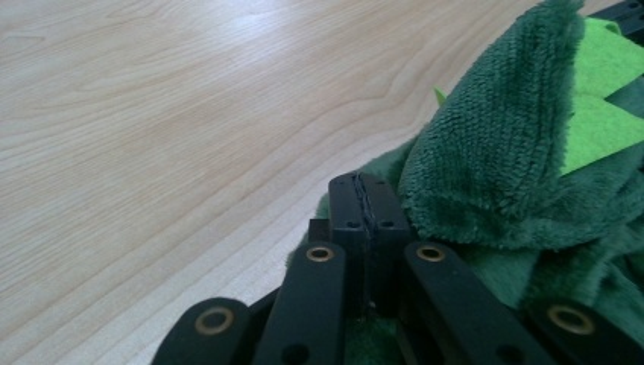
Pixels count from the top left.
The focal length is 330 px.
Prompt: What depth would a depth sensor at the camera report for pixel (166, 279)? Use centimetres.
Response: 14.5 centimetres

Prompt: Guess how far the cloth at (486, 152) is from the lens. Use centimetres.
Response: 8.9 centimetres

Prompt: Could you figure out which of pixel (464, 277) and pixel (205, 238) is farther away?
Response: pixel (205, 238)

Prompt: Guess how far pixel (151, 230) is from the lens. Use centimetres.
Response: 15.4 centimetres

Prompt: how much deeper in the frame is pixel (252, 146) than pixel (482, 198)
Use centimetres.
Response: 8.9 centimetres

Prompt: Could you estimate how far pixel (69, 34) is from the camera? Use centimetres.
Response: 20.4 centimetres

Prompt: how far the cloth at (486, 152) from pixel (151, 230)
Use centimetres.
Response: 14.4 centimetres

